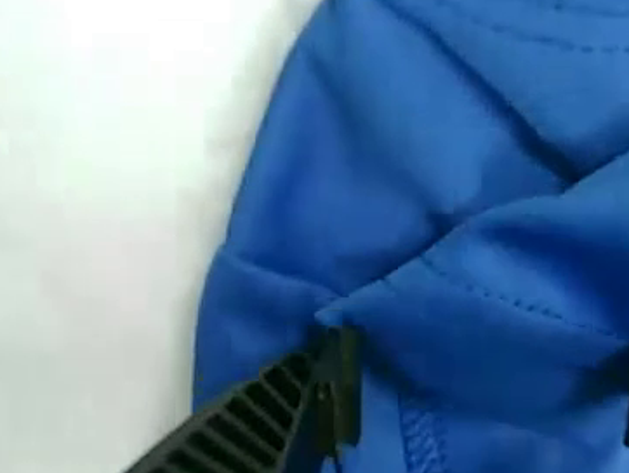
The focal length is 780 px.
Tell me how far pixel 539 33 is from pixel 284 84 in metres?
0.04

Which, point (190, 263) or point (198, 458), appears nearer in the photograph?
point (198, 458)

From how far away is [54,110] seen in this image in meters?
0.13

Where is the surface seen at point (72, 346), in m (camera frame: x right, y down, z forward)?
(-0.043, 0.020, 0.145)

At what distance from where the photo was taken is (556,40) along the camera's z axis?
0.365ft

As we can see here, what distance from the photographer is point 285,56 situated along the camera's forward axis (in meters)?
0.13

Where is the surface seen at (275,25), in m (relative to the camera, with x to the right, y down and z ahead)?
(-0.006, -0.033, 0.125)

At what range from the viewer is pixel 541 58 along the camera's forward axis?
0.11 m

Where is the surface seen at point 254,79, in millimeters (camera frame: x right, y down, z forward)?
(-10, -25, 128)

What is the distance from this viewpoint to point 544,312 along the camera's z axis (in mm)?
115

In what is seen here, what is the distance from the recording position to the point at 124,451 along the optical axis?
14.9 cm

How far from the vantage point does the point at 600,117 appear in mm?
112

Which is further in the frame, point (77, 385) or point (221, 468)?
point (77, 385)

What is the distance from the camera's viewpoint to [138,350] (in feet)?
0.47

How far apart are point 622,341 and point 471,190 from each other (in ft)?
0.11

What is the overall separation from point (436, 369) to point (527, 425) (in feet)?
0.06

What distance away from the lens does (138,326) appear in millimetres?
142

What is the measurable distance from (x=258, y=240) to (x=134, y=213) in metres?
0.02

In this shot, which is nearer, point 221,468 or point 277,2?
point 221,468

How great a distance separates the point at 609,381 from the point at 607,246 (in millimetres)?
24

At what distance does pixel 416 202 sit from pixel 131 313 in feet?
0.18
